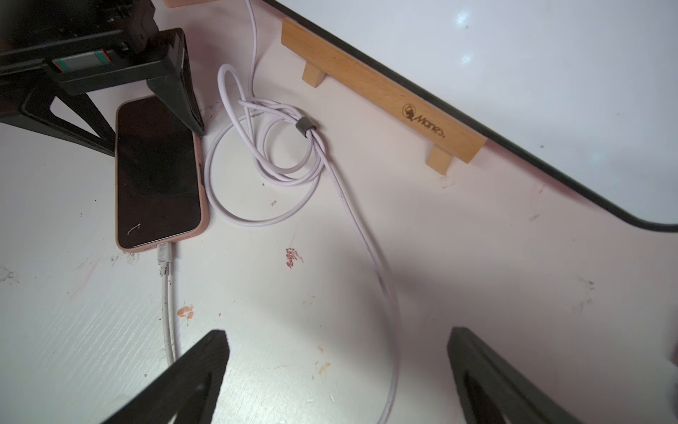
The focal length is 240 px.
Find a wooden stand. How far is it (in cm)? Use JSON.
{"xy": [455, 140], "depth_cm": 17.1}
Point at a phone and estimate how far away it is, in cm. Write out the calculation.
Location: (161, 199)
Opposite edges: (115, 174), (201, 173)
Apparent size = √((201 − 115)² + (174 − 173)²) = 86 px
Real size ≈ 8.0 cm
Distance from the camera = focal length × real size ÷ apparent size = 240 × 8.0 ÷ 86 = 22.3 cm
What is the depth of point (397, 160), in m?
0.228
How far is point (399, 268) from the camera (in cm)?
19.5
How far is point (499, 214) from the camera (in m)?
0.208
